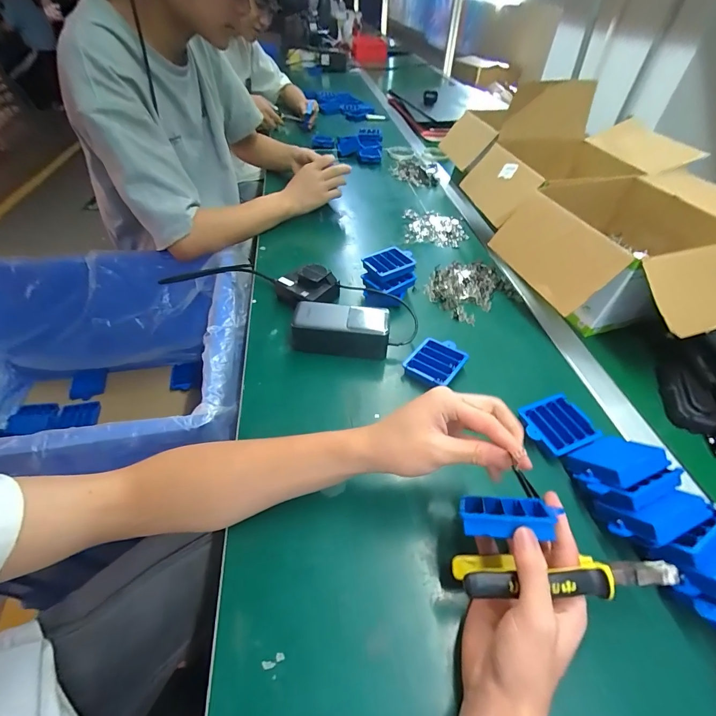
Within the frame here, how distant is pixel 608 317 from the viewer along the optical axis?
509 mm

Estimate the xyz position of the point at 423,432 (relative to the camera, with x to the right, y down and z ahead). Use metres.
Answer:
(0.052, 0.060, 0.284)

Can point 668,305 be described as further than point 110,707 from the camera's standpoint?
Yes

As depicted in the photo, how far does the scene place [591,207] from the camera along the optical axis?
0.61 metres

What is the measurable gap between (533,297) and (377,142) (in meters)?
0.75

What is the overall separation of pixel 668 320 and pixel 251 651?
0.55 meters

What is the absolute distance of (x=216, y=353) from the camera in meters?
0.47

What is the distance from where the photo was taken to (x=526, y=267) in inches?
22.12

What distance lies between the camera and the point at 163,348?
0.74m

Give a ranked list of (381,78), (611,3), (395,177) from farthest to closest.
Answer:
(381,78)
(611,3)
(395,177)

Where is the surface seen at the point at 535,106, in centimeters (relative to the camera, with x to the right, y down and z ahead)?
(34.0, -48.3, 68.3)

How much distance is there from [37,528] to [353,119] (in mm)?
1476

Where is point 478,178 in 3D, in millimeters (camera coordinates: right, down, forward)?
(243, -363, 721)

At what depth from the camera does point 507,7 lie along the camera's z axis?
1.94m

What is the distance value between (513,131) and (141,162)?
672mm

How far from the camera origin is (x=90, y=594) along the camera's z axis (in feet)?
1.28

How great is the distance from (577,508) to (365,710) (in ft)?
0.86

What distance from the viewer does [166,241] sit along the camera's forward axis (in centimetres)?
59.4

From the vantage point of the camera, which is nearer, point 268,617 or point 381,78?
point 268,617

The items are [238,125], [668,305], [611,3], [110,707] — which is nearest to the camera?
[110,707]

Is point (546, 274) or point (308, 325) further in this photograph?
point (546, 274)

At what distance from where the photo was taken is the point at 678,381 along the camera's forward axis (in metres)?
0.45

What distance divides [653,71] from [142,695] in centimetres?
169.1
